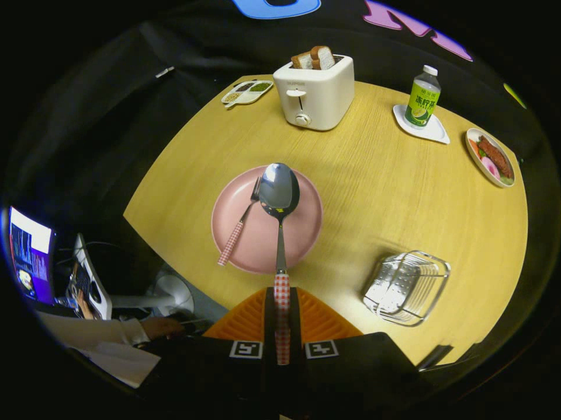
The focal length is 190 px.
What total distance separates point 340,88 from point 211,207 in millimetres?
376

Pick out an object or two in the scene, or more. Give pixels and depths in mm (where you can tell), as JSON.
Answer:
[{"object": "lit screen", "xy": [29, 254]}, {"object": "wire cutlery holder", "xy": [408, 286]}, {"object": "white toaster", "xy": [314, 94], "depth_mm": 277}, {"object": "spoon", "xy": [280, 192]}, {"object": "green label", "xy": [422, 99]}, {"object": "small divided dish", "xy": [246, 92], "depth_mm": 521}]

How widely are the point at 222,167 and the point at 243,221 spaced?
16.7 cm

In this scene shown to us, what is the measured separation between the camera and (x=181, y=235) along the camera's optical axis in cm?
36.7

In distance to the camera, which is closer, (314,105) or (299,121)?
(314,105)

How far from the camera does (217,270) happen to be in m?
0.319

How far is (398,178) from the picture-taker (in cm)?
30.6

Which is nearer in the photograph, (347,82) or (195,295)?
(347,82)

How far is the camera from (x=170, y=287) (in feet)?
3.892

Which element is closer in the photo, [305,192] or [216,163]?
[305,192]

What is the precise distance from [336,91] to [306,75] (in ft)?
0.215

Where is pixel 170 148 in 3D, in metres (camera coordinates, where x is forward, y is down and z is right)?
(0.503, -0.226, -0.344)

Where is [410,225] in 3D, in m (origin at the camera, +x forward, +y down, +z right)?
(0.269, 0.028, 0.219)

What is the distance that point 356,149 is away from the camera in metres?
0.351

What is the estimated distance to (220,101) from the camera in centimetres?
55.6

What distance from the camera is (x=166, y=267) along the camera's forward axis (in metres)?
1.254

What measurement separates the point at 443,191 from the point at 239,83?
800 millimetres

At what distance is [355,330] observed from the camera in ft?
0.241
